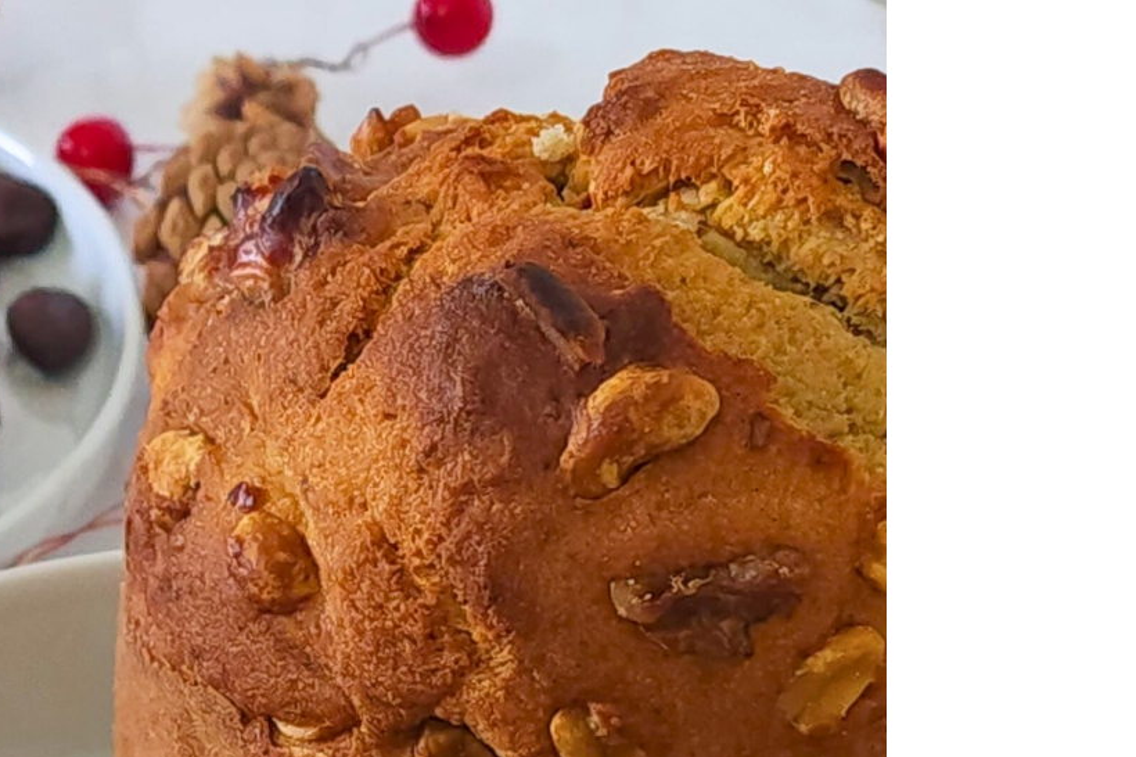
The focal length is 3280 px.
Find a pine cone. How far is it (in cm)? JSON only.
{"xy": [209, 190], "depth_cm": 57.7}
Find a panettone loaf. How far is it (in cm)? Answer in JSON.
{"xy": [550, 592], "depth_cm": 36.9}
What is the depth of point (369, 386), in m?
0.378
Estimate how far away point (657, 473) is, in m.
0.367
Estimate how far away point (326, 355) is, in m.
0.384
